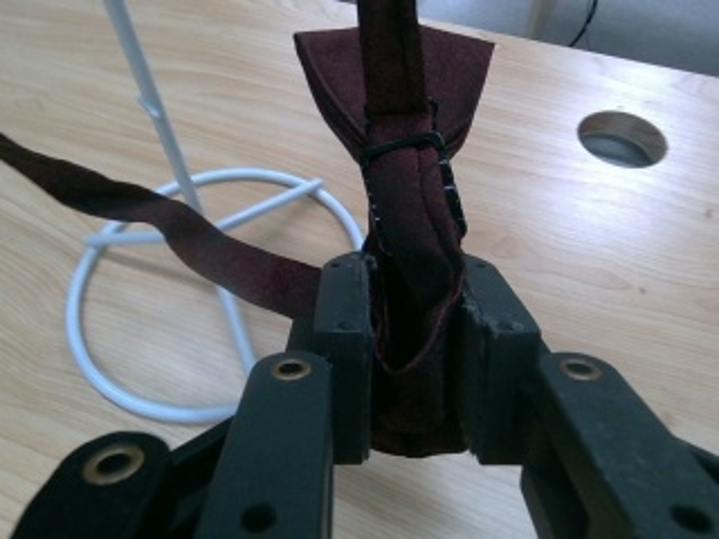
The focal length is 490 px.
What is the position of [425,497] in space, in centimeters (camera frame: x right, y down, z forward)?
(2.4, 8.1, 17.2)

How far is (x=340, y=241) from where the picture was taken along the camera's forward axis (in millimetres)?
236

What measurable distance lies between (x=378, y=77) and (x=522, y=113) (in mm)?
222

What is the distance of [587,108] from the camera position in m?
0.29

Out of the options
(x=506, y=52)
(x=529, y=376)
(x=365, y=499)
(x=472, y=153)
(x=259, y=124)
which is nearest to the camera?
(x=529, y=376)

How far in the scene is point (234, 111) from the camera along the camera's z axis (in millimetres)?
299

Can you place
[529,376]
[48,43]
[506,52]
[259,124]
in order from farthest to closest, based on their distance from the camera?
[48,43], [506,52], [259,124], [529,376]

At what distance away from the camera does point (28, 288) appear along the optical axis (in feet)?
0.75

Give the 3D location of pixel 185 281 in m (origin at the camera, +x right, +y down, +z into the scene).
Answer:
(-0.080, 0.006, 0.226)

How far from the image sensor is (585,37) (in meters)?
1.50

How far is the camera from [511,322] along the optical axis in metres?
0.08

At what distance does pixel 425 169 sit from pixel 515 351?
36 millimetres

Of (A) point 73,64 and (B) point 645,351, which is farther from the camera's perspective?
(A) point 73,64

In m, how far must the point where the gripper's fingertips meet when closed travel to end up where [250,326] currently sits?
0.12

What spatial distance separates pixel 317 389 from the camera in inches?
2.57

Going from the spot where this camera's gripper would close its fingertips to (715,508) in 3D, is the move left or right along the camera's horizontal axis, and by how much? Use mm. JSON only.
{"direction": "right", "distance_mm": 24}

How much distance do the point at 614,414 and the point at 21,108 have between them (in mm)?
371

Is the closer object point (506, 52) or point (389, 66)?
point (389, 66)

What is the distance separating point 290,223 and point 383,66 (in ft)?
0.51

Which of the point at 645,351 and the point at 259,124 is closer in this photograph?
the point at 645,351

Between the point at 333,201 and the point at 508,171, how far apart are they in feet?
0.32

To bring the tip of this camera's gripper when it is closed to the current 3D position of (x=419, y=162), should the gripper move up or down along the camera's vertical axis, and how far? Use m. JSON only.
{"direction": "up", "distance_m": 0.026}

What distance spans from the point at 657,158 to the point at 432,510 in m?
0.23

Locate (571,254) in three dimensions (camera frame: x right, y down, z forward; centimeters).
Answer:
(10.1, -0.7, 22.9)

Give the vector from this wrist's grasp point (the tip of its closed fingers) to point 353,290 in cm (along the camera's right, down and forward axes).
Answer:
(-1.2, -0.3, -2.4)

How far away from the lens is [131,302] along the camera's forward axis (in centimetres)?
22.2

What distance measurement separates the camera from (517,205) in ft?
0.81
